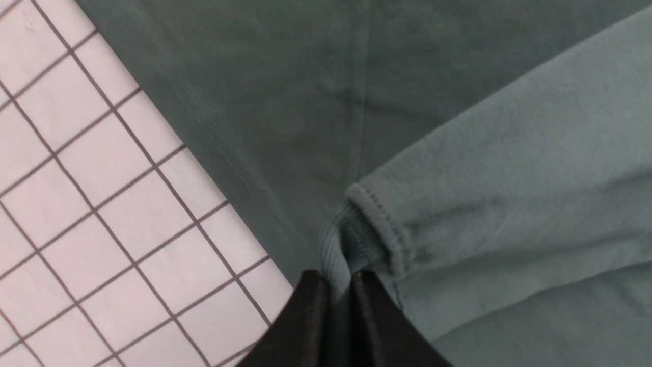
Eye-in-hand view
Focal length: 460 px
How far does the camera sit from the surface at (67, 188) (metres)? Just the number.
0.266
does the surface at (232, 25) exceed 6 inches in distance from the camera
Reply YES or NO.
YES
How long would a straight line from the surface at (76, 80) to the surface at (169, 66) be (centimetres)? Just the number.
5.3
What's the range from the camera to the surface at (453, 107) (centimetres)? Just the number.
23.9
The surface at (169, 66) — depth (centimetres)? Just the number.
25.2
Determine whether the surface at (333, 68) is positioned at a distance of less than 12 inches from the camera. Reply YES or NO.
YES
